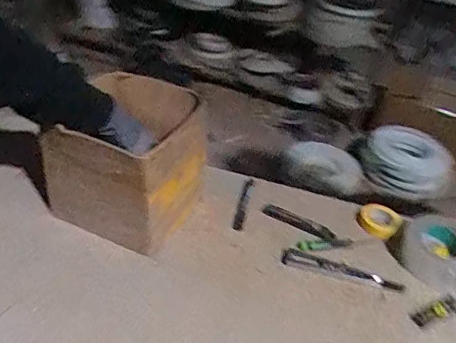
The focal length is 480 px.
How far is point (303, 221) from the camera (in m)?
0.789
